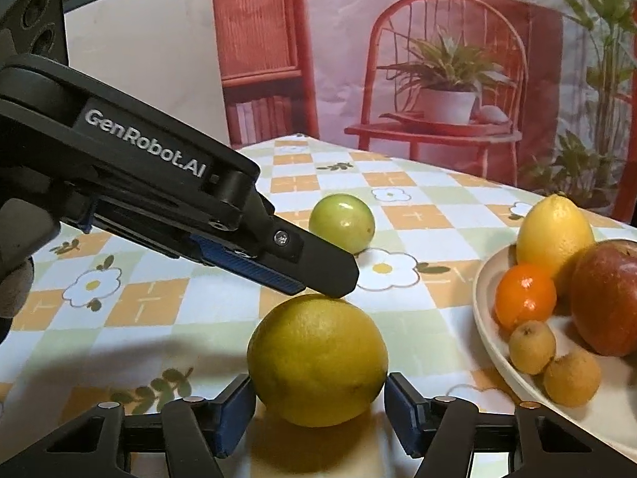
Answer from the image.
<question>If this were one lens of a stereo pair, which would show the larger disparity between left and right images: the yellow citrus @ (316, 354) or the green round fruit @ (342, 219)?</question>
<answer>the yellow citrus</answer>
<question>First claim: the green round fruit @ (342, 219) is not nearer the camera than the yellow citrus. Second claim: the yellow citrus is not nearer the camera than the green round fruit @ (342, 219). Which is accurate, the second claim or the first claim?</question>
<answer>the first claim</answer>
